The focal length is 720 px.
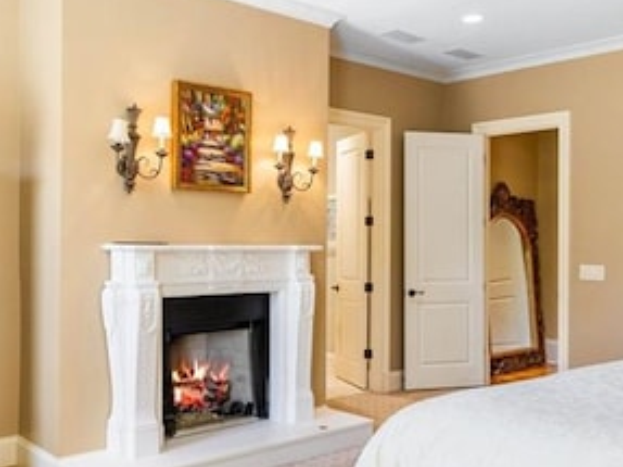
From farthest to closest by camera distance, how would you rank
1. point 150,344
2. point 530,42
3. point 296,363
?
1. point 530,42
2. point 296,363
3. point 150,344

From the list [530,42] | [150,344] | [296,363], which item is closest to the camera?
[150,344]

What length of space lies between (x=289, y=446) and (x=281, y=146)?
1.85 meters

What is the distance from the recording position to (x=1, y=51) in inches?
166

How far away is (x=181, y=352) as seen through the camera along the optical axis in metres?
4.34

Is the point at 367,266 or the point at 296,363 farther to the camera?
the point at 367,266

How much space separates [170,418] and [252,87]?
82.2 inches

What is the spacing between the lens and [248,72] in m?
4.57

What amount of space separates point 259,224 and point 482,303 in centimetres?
257

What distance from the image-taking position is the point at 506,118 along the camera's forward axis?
20.4 ft

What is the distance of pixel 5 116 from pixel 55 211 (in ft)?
2.52

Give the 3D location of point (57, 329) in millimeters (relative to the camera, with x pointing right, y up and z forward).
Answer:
(-1337, -509, 3799)

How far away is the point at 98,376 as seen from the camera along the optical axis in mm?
3899

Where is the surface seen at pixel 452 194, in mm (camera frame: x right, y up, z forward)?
(1231, 331, 6245)

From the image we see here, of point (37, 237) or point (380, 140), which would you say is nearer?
point (37, 237)

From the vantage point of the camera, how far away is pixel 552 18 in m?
5.01

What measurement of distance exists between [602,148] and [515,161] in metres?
2.10

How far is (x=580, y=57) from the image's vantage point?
5695 mm

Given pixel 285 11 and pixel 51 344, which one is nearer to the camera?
pixel 51 344

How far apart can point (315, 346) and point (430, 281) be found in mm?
1590

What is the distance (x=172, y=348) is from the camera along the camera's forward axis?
14.0 feet

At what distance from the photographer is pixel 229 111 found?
174 inches

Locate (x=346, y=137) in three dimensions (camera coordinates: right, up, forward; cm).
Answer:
(32, 87, 665)
